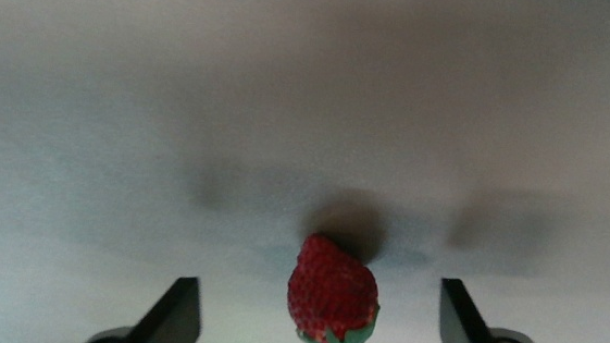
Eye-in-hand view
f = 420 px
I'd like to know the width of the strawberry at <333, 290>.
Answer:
Something like 3.3 cm.
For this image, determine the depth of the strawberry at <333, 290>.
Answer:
Looks like 13.4 cm.
